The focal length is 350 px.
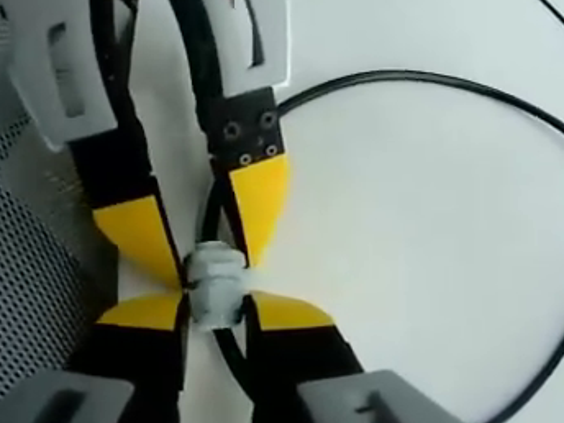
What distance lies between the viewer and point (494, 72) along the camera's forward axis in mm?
204

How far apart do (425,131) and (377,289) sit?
0.298 ft

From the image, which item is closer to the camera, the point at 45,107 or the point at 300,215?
the point at 45,107

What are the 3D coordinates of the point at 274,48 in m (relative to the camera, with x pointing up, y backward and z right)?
(0.049, -0.096, -0.001)

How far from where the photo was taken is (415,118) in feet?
0.59

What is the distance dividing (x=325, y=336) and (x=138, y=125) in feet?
0.26

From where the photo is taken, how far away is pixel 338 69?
195 millimetres

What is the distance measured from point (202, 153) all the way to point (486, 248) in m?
0.15

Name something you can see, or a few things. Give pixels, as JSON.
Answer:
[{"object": "small pale cable gland", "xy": [213, 284]}]

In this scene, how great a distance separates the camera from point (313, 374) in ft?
0.24

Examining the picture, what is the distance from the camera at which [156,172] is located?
0.16m

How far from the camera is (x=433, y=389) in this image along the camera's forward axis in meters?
0.12

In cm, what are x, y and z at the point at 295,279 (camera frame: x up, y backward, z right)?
(-2.7, -13.8, 0.6)

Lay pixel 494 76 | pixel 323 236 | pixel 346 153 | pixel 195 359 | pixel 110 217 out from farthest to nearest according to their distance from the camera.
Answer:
pixel 494 76 > pixel 346 153 > pixel 323 236 > pixel 195 359 > pixel 110 217

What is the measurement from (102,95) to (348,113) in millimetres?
131

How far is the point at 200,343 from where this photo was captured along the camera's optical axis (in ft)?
0.41

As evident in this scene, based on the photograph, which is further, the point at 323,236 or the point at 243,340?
the point at 323,236

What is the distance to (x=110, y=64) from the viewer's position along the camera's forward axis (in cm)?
8.3
